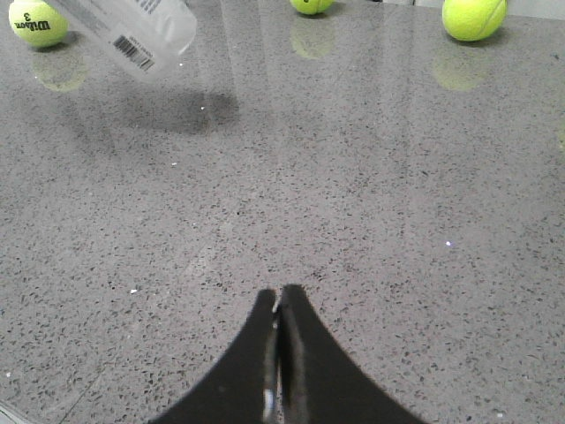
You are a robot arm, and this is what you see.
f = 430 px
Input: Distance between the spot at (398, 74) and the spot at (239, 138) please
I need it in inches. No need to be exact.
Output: 8 in or so.
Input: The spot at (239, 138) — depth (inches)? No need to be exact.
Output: Depth: 16 in.
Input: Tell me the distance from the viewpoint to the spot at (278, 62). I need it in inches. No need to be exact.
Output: 20 in, roughly.
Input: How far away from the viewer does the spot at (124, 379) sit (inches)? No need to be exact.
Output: It's 9 in away.
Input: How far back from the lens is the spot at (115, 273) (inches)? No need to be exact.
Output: Roughly 12 in.
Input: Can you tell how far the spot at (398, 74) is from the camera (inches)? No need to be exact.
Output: It's roughly 18 in from the lens.
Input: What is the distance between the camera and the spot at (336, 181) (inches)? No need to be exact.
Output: Roughly 14 in.
